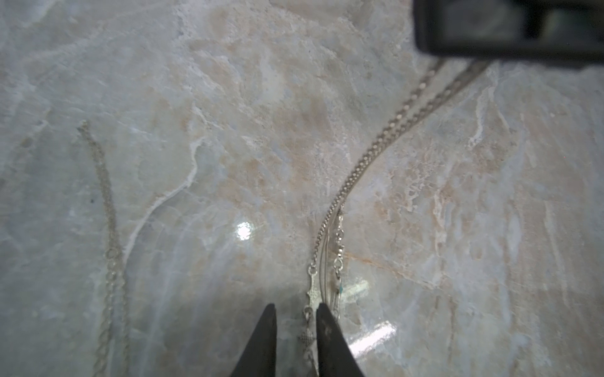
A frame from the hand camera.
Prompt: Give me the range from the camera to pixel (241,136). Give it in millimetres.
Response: 123 mm

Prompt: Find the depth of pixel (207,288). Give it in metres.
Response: 0.096 m

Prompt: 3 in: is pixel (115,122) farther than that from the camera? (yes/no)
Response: Yes

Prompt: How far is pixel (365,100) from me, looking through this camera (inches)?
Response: 6.2 in

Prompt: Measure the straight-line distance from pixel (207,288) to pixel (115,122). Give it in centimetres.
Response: 9.1 cm

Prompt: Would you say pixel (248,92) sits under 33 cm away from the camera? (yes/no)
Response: Yes

